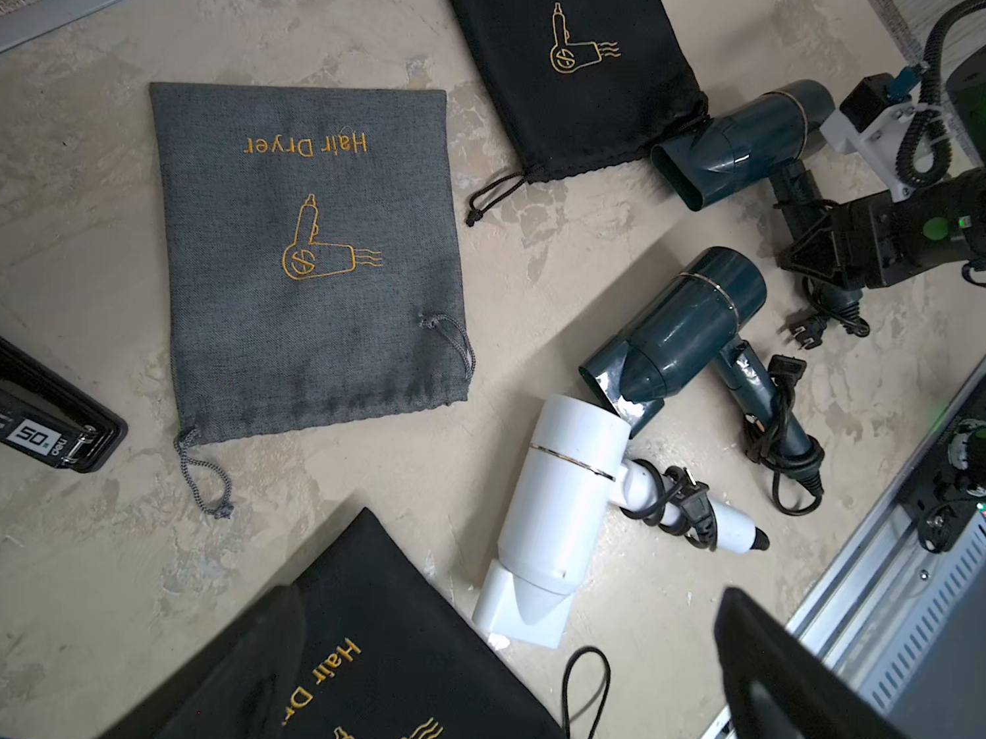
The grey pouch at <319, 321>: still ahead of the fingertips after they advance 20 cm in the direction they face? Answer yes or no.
Yes.

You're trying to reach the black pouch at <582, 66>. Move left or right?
Right.

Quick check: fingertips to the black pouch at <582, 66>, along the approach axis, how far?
Approx. 41.3 cm.

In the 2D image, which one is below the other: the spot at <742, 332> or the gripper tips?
The gripper tips.

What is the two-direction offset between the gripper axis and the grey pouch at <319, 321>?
14.2 cm to the left, then 3.6 cm down.

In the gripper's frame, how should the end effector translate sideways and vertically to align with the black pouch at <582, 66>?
6.6 cm to the right, then 13.0 cm up.

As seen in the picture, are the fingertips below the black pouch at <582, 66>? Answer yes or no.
Yes.

